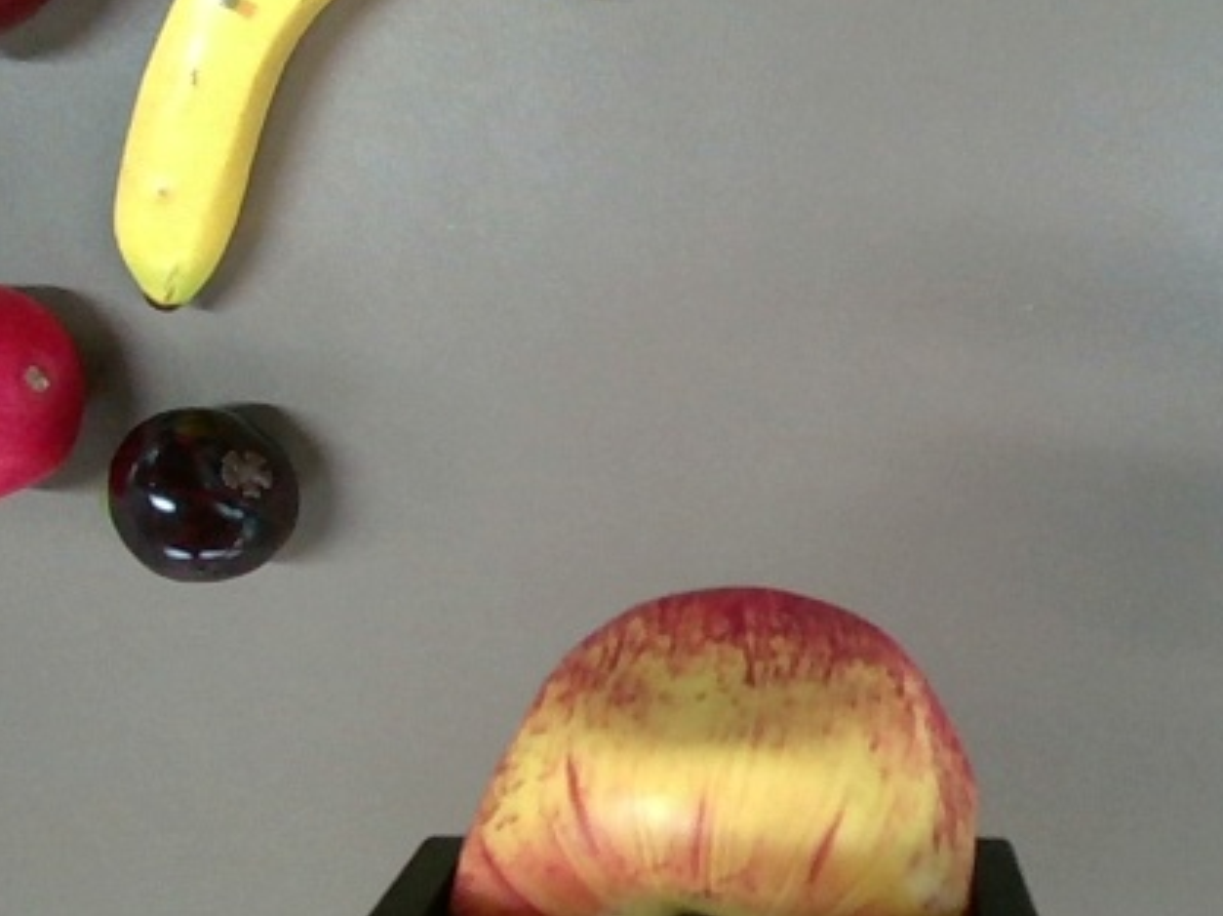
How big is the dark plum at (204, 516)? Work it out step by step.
True span ≈ 5.9 cm
Opposite edges: (204, 408), (204, 580)
Apparent span = 580 - 408 = 172 px
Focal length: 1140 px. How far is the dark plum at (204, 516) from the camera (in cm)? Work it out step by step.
Depth = focal length * true span / apparent span = 1140 * 5.9 / 172 = 39.1 cm
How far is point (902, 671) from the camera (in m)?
0.150
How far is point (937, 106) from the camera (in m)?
0.392
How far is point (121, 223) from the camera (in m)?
0.367
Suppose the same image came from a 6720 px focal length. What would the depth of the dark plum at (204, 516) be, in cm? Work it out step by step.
Depth = focal length * true span / apparent span = 6720 * 5.9 / 172 = 230.5 cm
